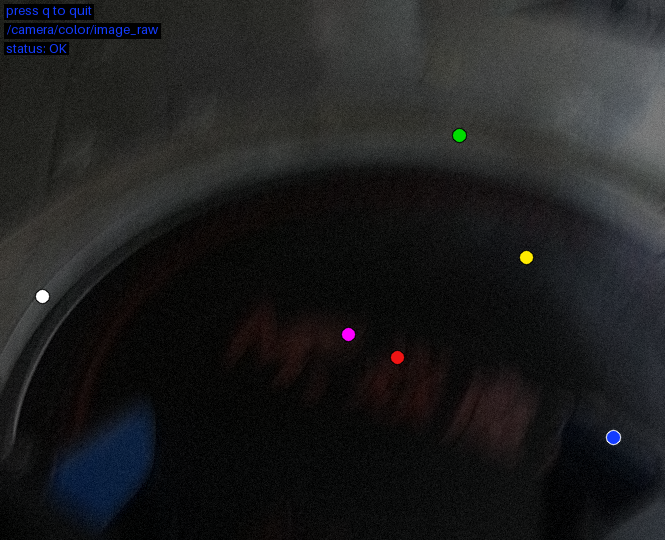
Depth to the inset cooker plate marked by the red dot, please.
roughly 17.5cm
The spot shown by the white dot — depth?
roughly 19.7cm
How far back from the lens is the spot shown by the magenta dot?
roughly 18.3cm
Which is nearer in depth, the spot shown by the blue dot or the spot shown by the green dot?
the spot shown by the blue dot
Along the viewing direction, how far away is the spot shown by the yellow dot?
roughly 20.5cm
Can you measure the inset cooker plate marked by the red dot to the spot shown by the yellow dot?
roughly 6.2cm
